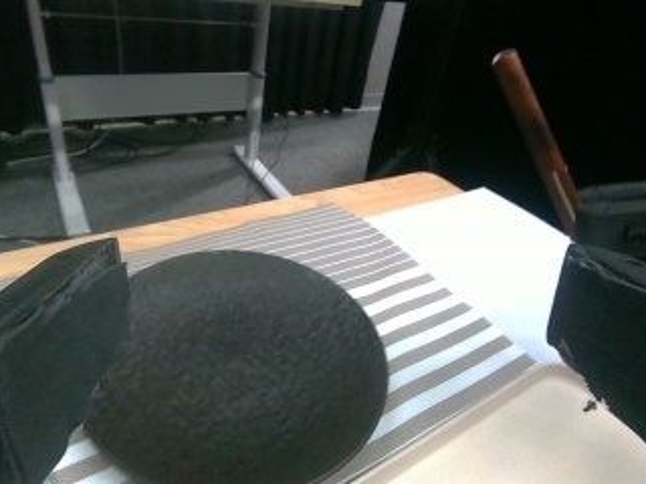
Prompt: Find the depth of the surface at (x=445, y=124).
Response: ~1.46 metres

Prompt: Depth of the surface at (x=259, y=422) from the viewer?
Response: ~0.27 metres

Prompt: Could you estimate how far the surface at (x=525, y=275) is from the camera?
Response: ~0.47 metres

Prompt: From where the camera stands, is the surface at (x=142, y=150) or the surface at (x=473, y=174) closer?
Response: the surface at (x=473, y=174)

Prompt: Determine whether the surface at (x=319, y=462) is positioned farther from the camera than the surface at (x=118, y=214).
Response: no

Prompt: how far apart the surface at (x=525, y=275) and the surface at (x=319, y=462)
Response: ~0.33 metres

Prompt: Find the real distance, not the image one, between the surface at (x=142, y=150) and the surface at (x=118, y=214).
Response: ~0.53 metres

